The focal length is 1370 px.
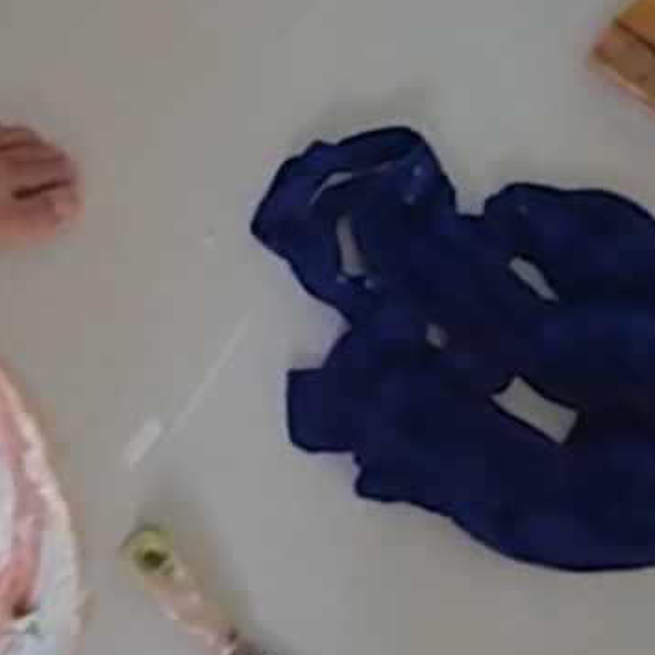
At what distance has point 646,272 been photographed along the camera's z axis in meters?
0.892

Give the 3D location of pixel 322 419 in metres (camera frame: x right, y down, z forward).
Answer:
(-0.002, 0.059, 0.883)

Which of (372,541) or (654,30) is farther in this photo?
(654,30)

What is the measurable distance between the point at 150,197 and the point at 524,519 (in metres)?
0.350

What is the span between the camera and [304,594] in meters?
0.841

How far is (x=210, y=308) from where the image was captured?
0.924m

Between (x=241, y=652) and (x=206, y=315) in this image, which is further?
(x=206, y=315)

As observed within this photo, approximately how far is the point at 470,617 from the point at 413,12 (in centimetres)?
50.3

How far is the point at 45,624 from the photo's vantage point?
35.7 centimetres

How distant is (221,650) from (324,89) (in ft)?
1.309

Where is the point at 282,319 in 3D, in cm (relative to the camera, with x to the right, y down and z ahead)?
(-3.0, -0.6, 92.6)

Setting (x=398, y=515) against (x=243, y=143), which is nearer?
(x=398, y=515)

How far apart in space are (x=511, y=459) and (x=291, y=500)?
0.463ft

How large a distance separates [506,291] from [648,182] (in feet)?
0.600

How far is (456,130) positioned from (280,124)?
0.526 ft

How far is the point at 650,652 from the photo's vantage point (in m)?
0.801

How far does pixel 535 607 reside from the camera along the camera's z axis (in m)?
0.829

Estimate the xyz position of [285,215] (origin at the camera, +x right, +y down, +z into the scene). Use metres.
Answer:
(-0.028, -0.077, 0.945)

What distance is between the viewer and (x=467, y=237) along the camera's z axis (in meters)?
0.930

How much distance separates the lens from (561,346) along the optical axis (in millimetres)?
891

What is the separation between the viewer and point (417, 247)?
0.933 m
